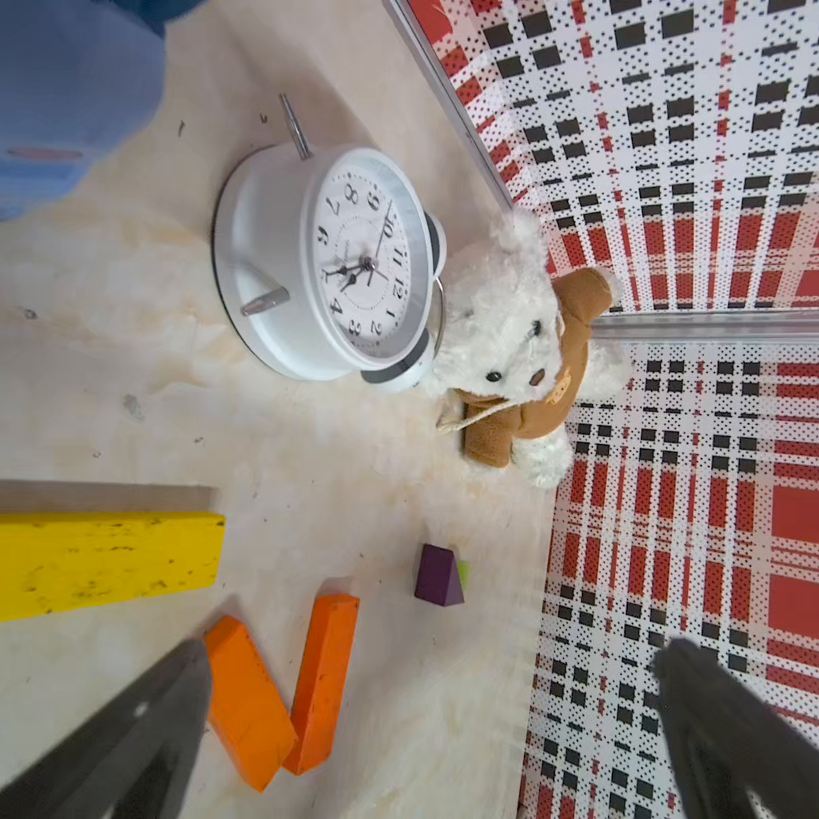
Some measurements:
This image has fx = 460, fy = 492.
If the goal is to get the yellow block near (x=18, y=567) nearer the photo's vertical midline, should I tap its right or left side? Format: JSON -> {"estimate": "left"}
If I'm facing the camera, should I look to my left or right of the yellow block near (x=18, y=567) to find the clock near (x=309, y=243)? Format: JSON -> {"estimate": "left"}
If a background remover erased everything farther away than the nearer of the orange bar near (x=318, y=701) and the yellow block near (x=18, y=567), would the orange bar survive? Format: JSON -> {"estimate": "no"}
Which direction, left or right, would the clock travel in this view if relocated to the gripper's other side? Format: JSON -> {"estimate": "right"}
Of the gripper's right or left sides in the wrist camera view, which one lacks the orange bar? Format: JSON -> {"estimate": "right"}
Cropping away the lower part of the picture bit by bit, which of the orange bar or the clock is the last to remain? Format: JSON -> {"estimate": "the clock"}
